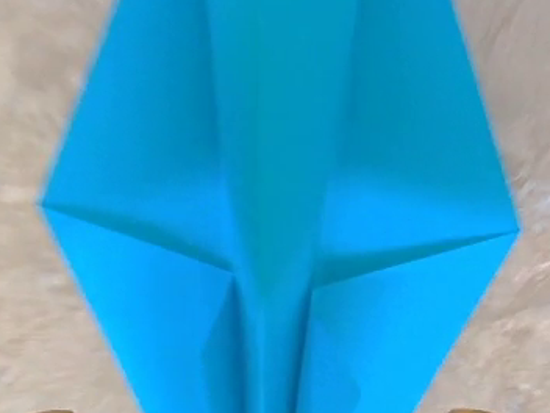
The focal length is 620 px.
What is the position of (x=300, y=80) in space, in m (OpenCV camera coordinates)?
(0.007, -0.032, 0.160)

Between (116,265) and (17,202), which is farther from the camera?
(17,202)

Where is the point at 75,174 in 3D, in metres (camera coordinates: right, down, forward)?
(-0.051, -0.008, 0.156)

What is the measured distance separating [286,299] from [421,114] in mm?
63

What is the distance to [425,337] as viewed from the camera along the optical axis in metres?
0.167

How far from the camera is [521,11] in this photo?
176 millimetres

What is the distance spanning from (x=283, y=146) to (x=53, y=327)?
0.286 ft

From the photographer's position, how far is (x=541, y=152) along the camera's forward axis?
0.572 feet

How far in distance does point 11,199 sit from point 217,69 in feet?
0.244

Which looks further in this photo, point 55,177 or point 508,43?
point 508,43

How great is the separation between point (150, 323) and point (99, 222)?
0.030m

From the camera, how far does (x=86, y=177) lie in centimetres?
15.7

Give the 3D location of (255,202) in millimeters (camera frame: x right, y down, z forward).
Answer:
(-5, -1, 160)

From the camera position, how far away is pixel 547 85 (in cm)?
17.5

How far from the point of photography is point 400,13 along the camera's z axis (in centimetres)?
17.3

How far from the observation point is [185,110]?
0.546 ft

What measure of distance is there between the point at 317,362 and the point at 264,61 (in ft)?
0.263

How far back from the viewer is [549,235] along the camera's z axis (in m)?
0.173

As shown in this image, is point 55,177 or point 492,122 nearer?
point 55,177

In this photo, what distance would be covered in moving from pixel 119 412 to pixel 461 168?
0.393ft

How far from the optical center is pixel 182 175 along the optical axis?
0.166 meters
